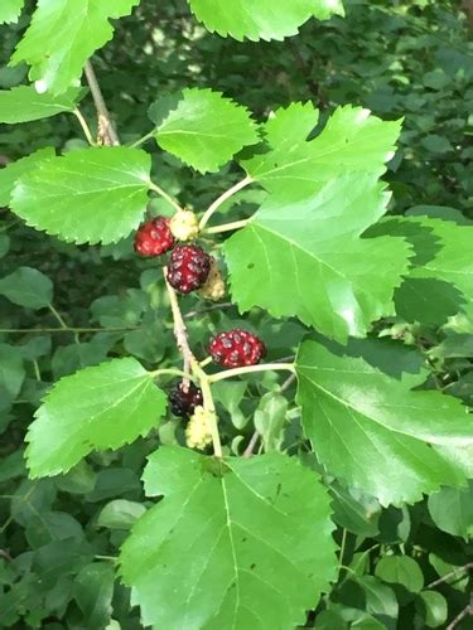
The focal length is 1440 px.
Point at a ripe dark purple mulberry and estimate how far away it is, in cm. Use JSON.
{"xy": [236, 349], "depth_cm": 53.3}
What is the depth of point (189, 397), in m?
0.52
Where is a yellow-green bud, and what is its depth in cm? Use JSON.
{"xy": [199, 429], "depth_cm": 50.7}
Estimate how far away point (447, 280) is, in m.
0.53
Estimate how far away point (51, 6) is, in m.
0.52
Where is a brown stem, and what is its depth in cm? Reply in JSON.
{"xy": [179, 329], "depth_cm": 51.7}
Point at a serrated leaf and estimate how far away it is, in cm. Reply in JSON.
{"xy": [319, 258], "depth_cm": 47.7}
